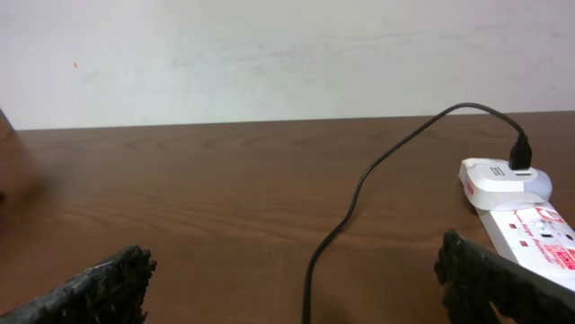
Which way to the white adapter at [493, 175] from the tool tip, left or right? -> Right, as far as I can tell.
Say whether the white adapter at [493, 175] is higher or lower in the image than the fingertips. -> The white adapter at [493, 175] is higher in the image.
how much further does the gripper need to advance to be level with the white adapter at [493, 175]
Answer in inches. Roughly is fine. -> Something like 7 inches.
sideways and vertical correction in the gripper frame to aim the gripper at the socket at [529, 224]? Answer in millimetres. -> Aligning the claw with the socket at [529, 224] in the gripper's own frame takes 233 millimetres right and 99 millimetres down.
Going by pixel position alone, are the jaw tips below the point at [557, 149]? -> Yes.
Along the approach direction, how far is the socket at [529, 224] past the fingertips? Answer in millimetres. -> Roughly 156 millimetres ahead of the tips.
